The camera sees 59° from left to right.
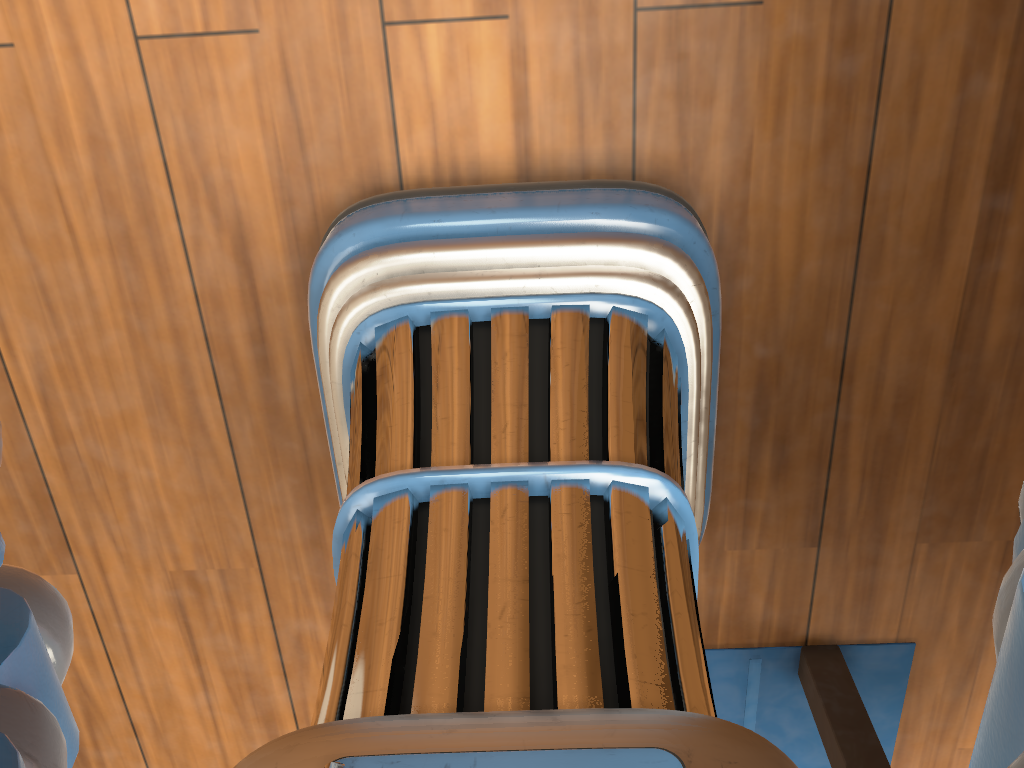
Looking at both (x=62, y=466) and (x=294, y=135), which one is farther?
(x=62, y=466)

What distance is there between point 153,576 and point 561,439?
0.89 metres

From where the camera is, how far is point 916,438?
4.084ft

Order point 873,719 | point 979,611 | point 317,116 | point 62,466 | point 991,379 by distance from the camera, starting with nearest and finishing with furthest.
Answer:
point 317,116 < point 991,379 < point 62,466 < point 979,611 < point 873,719

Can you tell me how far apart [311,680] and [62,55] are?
3.238 ft

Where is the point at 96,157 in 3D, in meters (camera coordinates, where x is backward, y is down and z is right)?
(-1.073, -0.270, -0.496)

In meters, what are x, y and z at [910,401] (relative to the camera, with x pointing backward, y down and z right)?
(-1.218, 0.024, 0.540)

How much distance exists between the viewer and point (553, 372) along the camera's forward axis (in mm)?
828

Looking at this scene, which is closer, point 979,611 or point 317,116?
point 317,116

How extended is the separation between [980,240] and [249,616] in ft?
3.83

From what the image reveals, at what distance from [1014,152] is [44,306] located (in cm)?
121.5

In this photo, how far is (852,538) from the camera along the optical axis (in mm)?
1326

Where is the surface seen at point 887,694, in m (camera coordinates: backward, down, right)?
(-1.466, 0.506, 0.612)

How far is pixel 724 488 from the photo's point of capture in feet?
4.22

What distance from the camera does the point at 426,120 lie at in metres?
1.05

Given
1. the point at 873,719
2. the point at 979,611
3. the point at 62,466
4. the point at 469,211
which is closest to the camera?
the point at 469,211

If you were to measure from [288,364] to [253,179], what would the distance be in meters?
0.25

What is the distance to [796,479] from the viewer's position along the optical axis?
127.8cm

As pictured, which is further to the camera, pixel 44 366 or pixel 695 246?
pixel 44 366

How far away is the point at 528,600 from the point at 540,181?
612 millimetres

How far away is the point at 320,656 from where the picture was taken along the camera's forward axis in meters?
1.45

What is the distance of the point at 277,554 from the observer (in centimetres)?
135.0

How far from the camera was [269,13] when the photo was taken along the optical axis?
1.00 metres
